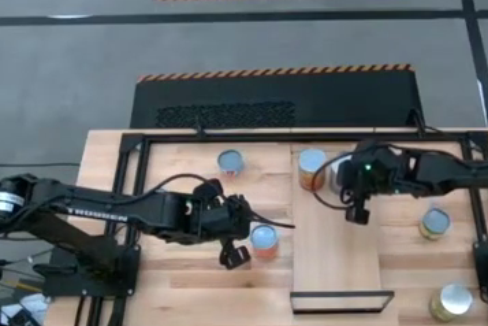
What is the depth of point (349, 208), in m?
0.92
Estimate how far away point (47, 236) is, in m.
0.77
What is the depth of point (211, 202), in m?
0.90
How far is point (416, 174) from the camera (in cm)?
79.0
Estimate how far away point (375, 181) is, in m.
0.88
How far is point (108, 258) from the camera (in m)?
0.90
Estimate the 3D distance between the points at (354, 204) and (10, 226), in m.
0.61
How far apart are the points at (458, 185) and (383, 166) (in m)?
0.14
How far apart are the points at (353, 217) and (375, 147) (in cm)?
17.2
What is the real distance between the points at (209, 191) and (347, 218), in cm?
29.1
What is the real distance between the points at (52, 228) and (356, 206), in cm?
57.5
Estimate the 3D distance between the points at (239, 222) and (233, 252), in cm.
12.9
